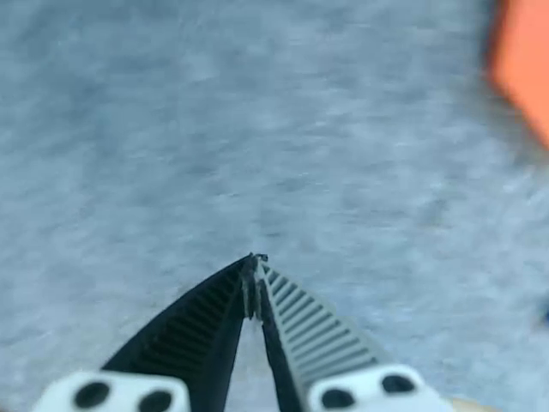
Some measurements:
Input: What depth would a depth sensor at the camera report for the spot at (396,137) (cm)? Use a full sentence.
Output: In camera coordinates, the spot at (396,137) has a depth of 13.8 centimeters.
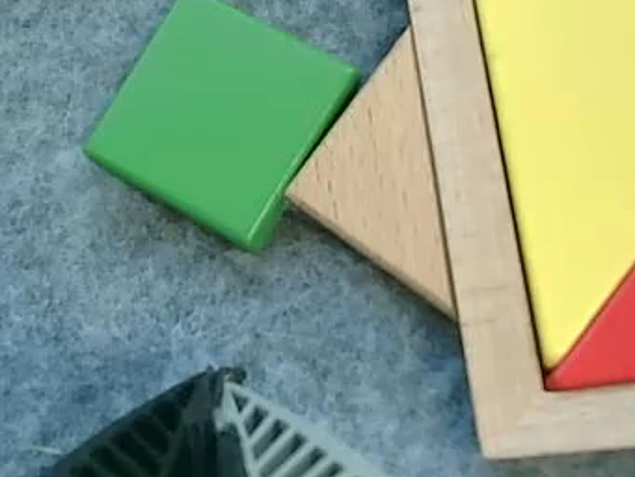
Input: What depth would a depth sensor at the camera report for the spot at (71,36) (cm)? Use a full sentence.
Output: In camera coordinates, the spot at (71,36) has a depth of 16.6 centimeters.
